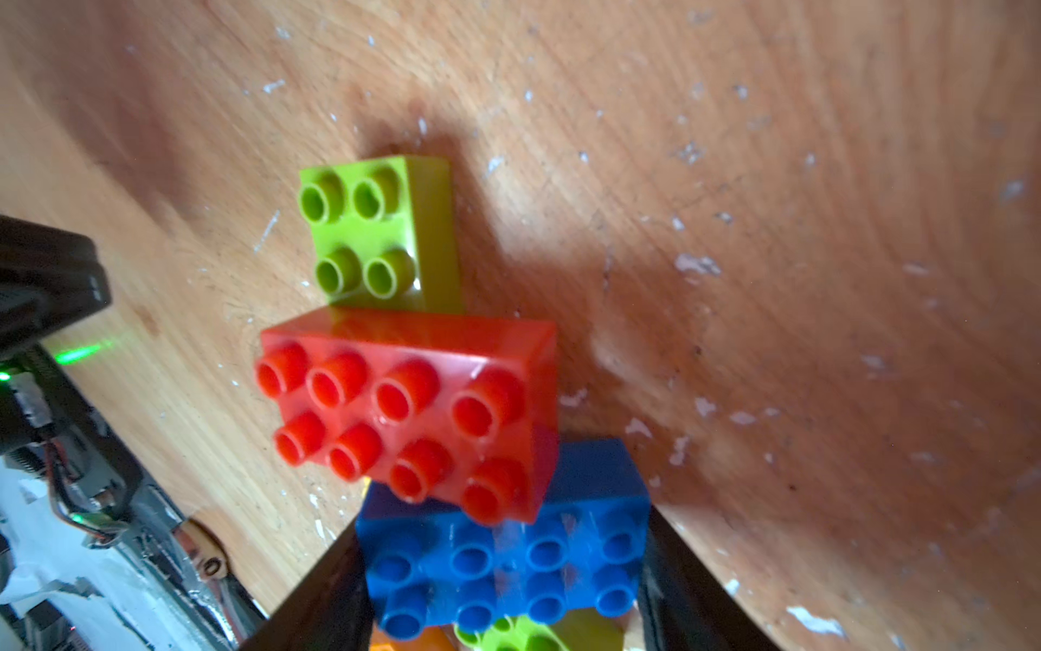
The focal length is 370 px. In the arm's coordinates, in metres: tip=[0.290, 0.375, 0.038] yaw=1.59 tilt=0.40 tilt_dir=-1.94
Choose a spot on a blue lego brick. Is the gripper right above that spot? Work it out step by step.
Blue lego brick: pixel (450, 570)
Spot straight below the gripper: (512, 526)
Gap right in the picture ≈ -0.008 m
Gap up in the picture ≈ 0.001 m
Picture right, in the arm's axes = (cos(yaw), sin(yaw)) = (cos(1.59), sin(1.59)) = (-0.019, 1.000)
Picture up, in the arm's axes = (-sin(yaw), cos(yaw)) = (-1.000, -0.019)
Move = gap right * picture right + gap up * picture up = -0.008 * (-0.019, 1.000) + 0.001 * (-1.000, -0.019) = (-0.001, -0.008) m
Goal = tip + move = (0.290, 0.375) + (-0.001, -0.008) = (0.289, 0.367) m
Distance to move = sqrt((-0.001)^2 + (-0.008)^2) = 0.008 m
Lined up (within 0.02 m)? 0.008 < 0.02, so yes
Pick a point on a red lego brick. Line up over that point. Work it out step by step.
Red lego brick: pixel (417, 401)
Spot straight below the gripper: (512, 526)
Gap right in the picture ≈ -0.011 m
Gap up in the picture ≈ 0.043 m
Picture right, in the arm's axes = (cos(yaw), sin(yaw)) = (cos(1.59), sin(1.59)) = (-0.019, 1.000)
Picture up, in the arm's axes = (-sin(yaw), cos(yaw)) = (-1.000, -0.019)
Move = gap right * picture right + gap up * picture up = -0.011 * (-0.019, 1.000) + 0.043 * (-1.000, -0.019) = (-0.043, -0.012) m
Goal = tip + move = (0.290, 0.375) + (-0.043, -0.012) = (0.247, 0.363) m
Distance to move = sqrt((-0.043)^2 + (-0.012)^2) = 0.045 m
Lined up already (within 0.02 m)? 0.045 >= 0.02, so no
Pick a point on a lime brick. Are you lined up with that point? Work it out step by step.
Lime brick: pixel (374, 206)
Spot straight below the gripper: (512, 526)
Gap right in the picture ≈ -0.034 m
Gap up in the picture ≈ 0.074 m
Picture right, in the arm's axes = (cos(yaw), sin(yaw)) = (cos(1.59), sin(1.59)) = (-0.019, 1.000)
Picture up, in the arm's axes = (-sin(yaw), cos(yaw)) = (-1.000, -0.019)
Move = gap right * picture right + gap up * picture up = -0.034 * (-0.019, 1.000) + 0.074 * (-1.000, -0.019) = (-0.073, -0.035) m
Goal = tip + move = (0.290, 0.375) + (-0.073, -0.035) = (0.217, 0.340) m
Distance to move = sqrt((-0.073)^2 + (-0.035)^2) = 0.081 m
Lined up (within 0.02 m)? 0.081 >= 0.02, so no
